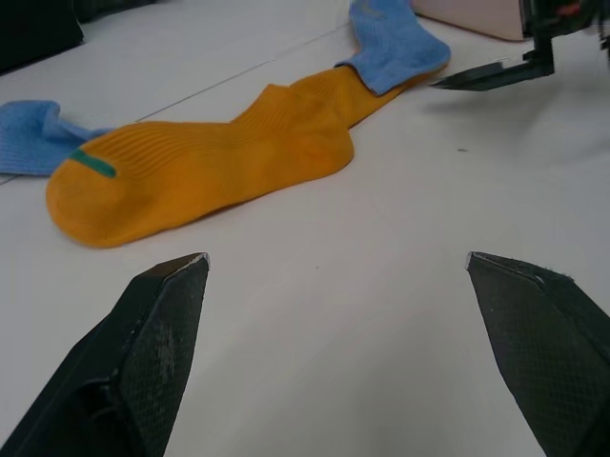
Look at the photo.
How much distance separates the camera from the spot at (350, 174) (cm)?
About 26.2 centimetres from the camera.
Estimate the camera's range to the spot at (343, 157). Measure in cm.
The depth is 26.4 centimetres.
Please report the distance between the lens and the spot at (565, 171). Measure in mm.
The depth is 253 millimetres.
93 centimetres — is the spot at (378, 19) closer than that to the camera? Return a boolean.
True
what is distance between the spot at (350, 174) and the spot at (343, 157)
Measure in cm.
Estimated: 1.3 centimetres.
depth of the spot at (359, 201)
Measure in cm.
I'd estimate 24.4 centimetres.
